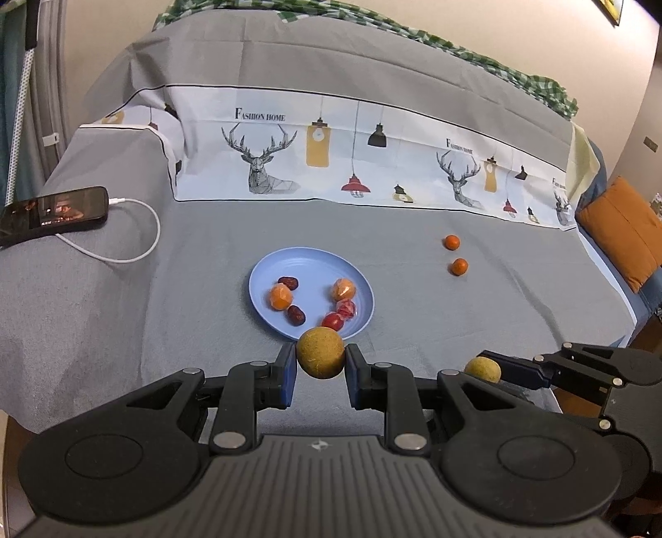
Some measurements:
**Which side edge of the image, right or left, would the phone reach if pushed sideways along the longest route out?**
Right.

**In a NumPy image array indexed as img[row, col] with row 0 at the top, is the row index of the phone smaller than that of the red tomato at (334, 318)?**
Yes.

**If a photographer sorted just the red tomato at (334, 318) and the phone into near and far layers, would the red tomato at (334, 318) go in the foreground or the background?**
The background.

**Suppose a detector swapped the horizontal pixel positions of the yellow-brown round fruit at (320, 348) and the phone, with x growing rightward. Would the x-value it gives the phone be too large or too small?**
Too large.

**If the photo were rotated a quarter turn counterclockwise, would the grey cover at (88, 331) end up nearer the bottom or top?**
Bottom.

